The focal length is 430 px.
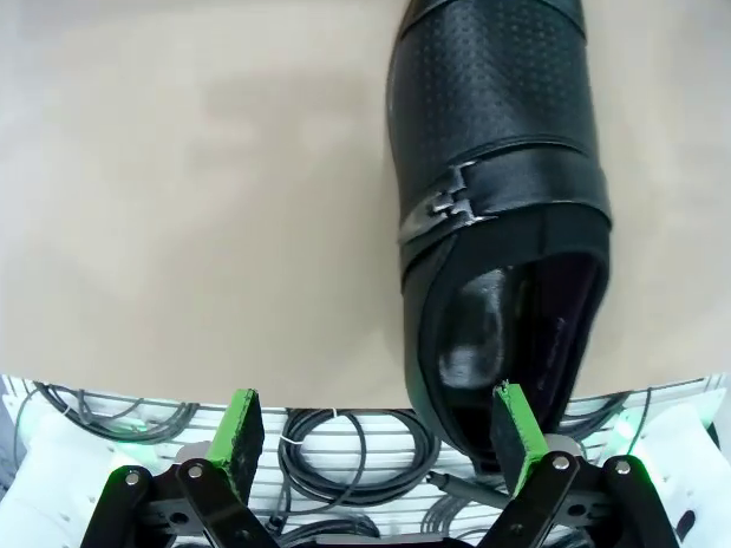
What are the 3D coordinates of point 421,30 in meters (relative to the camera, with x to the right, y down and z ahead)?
(0.024, -0.105, 0.163)

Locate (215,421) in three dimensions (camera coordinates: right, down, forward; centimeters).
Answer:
(-16.7, 16.3, 43.6)

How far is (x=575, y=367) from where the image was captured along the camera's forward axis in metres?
0.162

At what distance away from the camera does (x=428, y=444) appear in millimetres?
448

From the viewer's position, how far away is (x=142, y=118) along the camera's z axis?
19.2 cm

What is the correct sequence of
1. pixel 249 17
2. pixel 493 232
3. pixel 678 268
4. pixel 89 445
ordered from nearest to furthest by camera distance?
pixel 493 232
pixel 249 17
pixel 678 268
pixel 89 445

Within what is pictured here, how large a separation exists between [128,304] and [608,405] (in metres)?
0.524

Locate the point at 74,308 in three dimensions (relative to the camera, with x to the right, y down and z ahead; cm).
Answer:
(-18.5, 2.2, 22.8)

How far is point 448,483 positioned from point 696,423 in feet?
1.226

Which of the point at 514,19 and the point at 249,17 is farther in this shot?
the point at 249,17

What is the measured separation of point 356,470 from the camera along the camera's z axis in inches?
18.50

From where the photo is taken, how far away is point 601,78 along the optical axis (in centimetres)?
19.6

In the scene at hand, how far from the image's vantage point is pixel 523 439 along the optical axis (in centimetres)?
10.3

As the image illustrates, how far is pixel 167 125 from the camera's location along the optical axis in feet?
0.639

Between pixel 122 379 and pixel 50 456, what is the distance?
28.1cm

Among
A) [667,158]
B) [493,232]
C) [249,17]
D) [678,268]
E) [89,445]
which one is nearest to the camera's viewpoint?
[493,232]

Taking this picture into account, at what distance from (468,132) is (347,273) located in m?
0.108

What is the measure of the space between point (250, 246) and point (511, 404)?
0.156 m

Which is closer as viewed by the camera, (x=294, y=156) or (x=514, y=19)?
(x=514, y=19)

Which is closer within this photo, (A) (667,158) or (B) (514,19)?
(B) (514,19)

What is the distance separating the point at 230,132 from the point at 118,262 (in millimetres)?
101

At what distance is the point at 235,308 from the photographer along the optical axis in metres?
0.234

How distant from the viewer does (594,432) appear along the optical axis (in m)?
0.486
